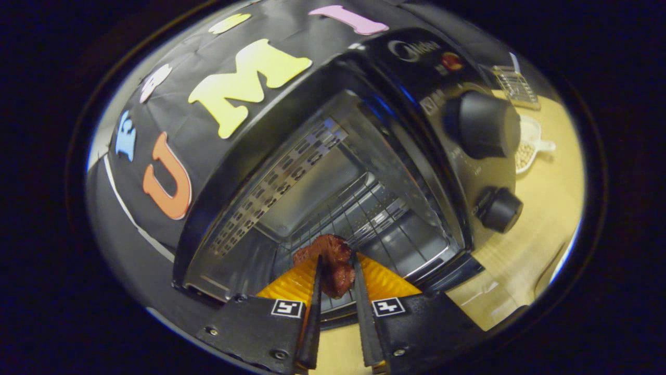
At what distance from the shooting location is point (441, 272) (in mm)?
99

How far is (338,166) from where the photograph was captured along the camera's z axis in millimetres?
305

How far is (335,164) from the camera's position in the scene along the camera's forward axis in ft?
1.003
